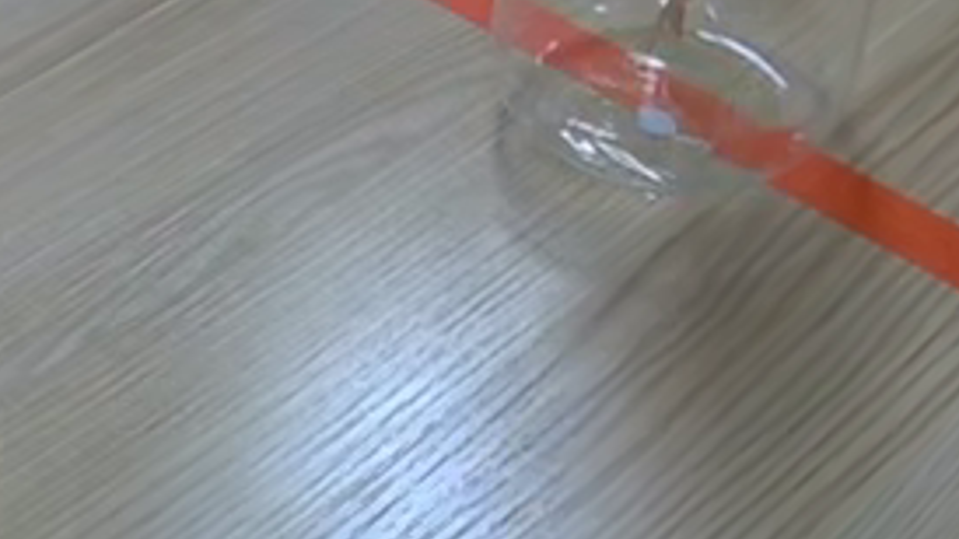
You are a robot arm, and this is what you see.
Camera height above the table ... 24.2 centimetres.
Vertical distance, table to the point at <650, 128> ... 2.3 centimetres.
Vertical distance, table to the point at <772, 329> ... 0.0 centimetres.
